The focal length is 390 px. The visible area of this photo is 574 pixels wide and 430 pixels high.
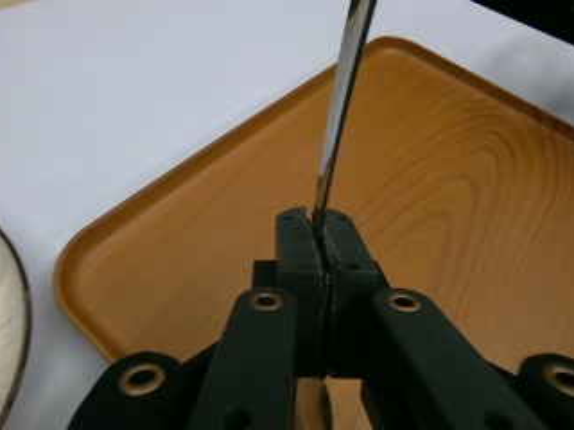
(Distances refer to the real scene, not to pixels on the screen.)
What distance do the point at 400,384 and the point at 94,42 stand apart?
358mm

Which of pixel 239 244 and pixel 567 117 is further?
pixel 567 117

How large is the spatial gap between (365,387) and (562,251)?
256 mm

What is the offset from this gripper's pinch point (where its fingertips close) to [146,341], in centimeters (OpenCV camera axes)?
(-7.3, 5.2, 6.9)

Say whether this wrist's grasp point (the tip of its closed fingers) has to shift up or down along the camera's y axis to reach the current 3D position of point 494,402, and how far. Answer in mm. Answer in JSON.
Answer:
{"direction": "down", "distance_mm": 16}

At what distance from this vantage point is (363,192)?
266 mm

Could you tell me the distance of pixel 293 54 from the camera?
36.2cm

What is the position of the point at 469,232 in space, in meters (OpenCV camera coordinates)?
(0.121, 0.011, 0.262)

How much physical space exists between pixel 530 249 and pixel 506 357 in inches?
3.38

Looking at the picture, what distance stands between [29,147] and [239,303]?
0.780 ft

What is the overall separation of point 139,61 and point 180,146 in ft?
0.338

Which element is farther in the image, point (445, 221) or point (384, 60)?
point (384, 60)

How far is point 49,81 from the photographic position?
28.1 cm

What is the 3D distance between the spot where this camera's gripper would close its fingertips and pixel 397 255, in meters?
0.140

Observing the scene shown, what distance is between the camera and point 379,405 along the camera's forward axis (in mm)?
71

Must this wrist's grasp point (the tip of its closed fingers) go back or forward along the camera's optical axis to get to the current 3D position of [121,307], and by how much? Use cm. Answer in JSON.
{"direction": "forward", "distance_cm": 7.6}

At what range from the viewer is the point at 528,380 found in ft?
0.188

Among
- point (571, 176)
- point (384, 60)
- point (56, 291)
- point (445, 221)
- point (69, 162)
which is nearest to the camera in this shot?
point (56, 291)

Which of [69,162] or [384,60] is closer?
[69,162]

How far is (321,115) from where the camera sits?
1.015 feet

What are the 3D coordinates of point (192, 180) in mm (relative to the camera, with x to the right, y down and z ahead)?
(-60, -22, 245)

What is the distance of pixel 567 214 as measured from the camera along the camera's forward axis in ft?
0.955

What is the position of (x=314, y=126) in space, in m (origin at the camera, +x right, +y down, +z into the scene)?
(0.021, -0.068, 0.300)

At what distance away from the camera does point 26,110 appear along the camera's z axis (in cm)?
26.0

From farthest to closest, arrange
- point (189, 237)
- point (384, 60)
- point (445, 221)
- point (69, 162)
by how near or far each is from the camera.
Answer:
point (384, 60) > point (445, 221) > point (69, 162) > point (189, 237)

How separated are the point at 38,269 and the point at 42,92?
0.485 feet

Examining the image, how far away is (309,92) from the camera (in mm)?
320
